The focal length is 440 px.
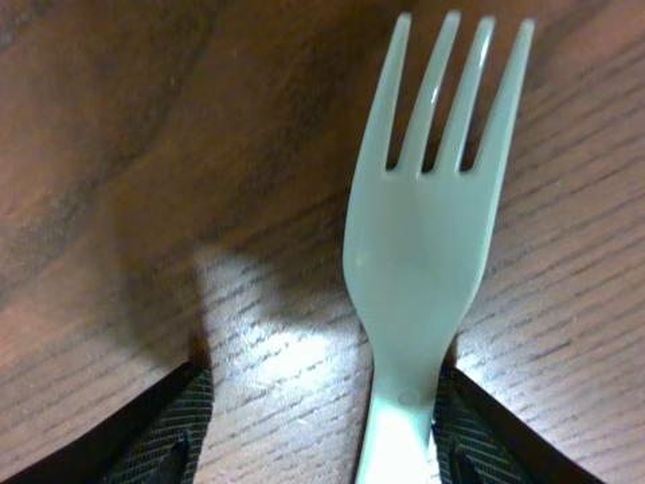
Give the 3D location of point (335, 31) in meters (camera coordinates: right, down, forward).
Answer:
(0.002, -0.033, 0.068)

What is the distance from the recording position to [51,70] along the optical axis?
0.231 feet

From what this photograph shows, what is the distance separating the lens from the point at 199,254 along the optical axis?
0.275 ft

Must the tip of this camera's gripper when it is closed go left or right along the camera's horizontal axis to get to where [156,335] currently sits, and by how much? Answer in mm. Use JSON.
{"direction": "left", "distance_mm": 34}

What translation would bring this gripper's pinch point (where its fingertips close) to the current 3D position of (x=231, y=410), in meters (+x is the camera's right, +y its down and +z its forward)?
(-0.020, 0.004, 0.005)

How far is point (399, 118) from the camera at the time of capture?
0.235 feet

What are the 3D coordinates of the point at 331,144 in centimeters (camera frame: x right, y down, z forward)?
(0.1, -1.7, 7.5)

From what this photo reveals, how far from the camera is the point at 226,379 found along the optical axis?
96mm

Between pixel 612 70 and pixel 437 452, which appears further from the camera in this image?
pixel 437 452

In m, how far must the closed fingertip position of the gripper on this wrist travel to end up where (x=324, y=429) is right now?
0.011

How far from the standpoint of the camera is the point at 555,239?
8.1cm

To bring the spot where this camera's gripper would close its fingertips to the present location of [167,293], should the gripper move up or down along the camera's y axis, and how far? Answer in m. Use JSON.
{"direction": "up", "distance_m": 0.024}

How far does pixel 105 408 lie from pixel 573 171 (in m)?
0.109

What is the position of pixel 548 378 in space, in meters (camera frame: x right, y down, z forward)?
(0.049, 0.030, 0.094)

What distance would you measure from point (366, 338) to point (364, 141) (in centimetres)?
4.1

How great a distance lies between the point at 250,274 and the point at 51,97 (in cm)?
4.6

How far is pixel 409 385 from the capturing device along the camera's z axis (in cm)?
8.8

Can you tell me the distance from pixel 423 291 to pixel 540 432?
0.173 feet

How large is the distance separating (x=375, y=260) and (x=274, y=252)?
0.019 metres

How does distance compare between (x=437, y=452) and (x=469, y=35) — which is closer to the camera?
(x=469, y=35)

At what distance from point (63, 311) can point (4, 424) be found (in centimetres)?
3.9

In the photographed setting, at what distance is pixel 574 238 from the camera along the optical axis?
0.267 ft

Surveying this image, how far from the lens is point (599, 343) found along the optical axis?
0.297 feet

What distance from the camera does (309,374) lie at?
95 mm
